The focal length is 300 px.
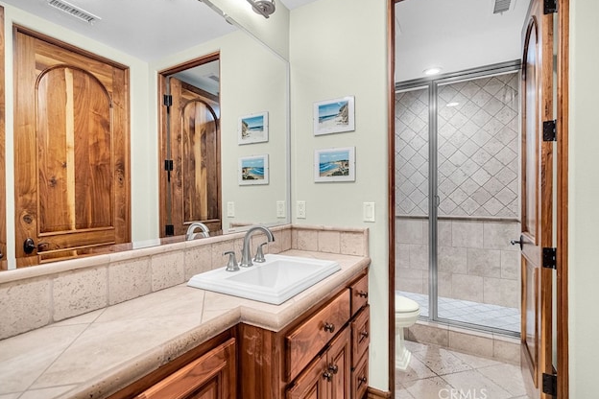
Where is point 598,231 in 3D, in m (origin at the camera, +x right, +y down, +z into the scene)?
(1.31, 0.14, 1.31)

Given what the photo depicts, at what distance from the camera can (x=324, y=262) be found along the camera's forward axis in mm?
1503

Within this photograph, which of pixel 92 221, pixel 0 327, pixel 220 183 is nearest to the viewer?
pixel 0 327

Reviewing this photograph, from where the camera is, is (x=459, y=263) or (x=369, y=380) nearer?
(x=369, y=380)

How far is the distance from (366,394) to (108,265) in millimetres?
1555

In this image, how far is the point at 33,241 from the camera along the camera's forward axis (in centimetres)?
83

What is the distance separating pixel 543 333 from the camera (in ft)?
4.64

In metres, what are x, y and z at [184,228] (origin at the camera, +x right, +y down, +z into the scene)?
(-0.51, 0.13, 1.32)

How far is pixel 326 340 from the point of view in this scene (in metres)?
1.23

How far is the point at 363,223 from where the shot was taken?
176 cm

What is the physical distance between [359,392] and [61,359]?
1429mm

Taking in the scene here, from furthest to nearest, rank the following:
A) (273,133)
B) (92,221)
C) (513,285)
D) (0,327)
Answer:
(513,285) → (273,133) → (92,221) → (0,327)

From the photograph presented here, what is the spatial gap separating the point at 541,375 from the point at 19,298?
2.08 meters

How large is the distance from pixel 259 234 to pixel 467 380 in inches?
67.7

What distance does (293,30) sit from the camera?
6.56 ft

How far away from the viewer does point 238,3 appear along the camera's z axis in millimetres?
1630

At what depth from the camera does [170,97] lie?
123cm

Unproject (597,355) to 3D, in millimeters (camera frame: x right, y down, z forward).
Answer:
(1324, 693, 1332)

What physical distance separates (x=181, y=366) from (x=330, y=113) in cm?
152

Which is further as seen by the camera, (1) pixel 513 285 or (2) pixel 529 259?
(1) pixel 513 285

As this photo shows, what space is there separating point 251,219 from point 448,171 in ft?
7.20

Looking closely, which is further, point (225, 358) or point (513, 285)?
point (513, 285)

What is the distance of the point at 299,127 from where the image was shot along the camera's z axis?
196 centimetres
